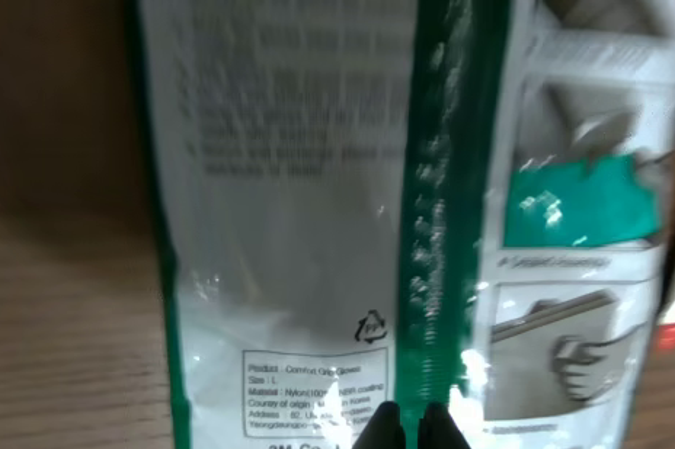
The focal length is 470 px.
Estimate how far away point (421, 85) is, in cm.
9.6
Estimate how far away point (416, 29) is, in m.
0.092
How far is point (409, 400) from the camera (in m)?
0.118
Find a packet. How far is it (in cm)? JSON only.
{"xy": [413, 146], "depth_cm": 10.1}
